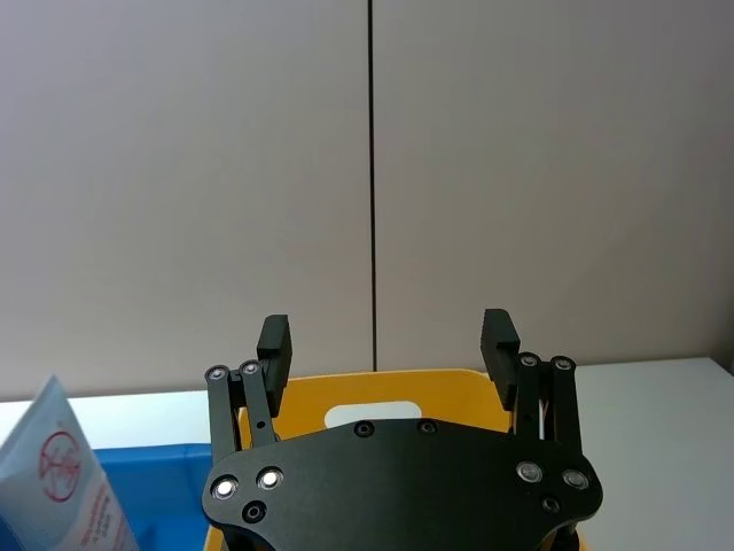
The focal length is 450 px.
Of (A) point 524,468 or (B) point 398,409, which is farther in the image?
(B) point 398,409

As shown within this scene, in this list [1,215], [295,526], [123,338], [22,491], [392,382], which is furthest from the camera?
[123,338]

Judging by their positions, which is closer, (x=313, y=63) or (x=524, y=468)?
(x=524, y=468)

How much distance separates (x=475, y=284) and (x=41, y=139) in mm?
429

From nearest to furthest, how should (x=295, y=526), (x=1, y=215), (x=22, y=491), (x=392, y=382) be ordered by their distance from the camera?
(x=295, y=526), (x=22, y=491), (x=392, y=382), (x=1, y=215)

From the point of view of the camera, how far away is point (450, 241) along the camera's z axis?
46.4 cm

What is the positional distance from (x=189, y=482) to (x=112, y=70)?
33.2 centimetres

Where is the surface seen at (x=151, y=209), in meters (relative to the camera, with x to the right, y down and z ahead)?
(-0.202, -0.060, 0.418)

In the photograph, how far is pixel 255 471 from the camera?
0.110m

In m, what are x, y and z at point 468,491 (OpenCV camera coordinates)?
(0.022, 0.049, 0.101)

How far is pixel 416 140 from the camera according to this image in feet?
1.345

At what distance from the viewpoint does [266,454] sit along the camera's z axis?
11.4cm

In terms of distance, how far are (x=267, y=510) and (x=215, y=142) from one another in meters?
0.358

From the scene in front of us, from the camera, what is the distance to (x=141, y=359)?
498 millimetres

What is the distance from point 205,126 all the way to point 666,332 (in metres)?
0.569

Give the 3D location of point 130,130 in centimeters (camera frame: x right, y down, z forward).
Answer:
(-20.5, -12.3, 38.3)

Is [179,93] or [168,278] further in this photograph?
[168,278]

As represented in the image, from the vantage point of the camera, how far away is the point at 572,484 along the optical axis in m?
0.103

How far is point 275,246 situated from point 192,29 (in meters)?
0.197

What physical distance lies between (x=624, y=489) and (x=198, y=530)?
14.26 inches

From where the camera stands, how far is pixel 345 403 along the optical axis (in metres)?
0.353

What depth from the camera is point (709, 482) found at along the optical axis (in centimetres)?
40.3

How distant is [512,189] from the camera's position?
1.452 feet
